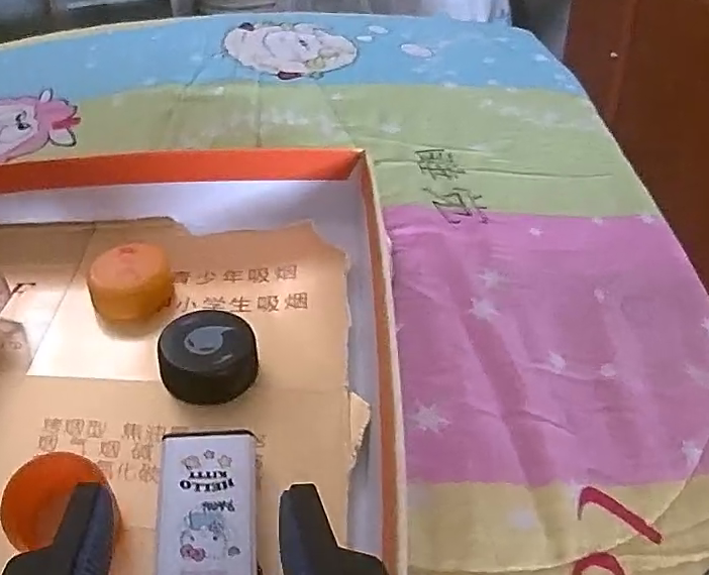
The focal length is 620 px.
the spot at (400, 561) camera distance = 12cm
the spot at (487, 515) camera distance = 16cm
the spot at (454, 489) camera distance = 17cm
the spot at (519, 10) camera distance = 135cm
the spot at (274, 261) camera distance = 22cm
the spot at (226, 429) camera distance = 17cm
